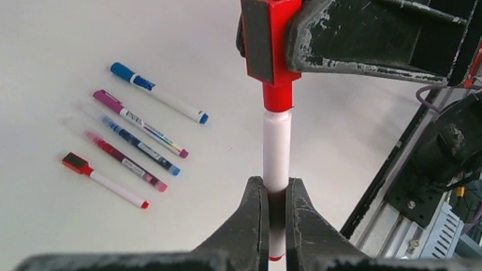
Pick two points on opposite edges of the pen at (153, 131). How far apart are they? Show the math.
True size ≈ 14.1 cm
Endpoints: (96, 92), (187, 155)
Size in the image = √((187 - 96)² + (155 - 92)²) = 111 px
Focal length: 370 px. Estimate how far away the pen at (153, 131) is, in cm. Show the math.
Depth = focal length × true size / size in the image = 370 × 14.1 / 111 = 47.0 cm
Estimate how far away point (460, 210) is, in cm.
54.5
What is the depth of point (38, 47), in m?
0.470
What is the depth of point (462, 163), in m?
0.469
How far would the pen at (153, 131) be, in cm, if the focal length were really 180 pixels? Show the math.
Depth = focal length × true size / size in the image = 180 × 14.1 / 111 = 22.9 cm
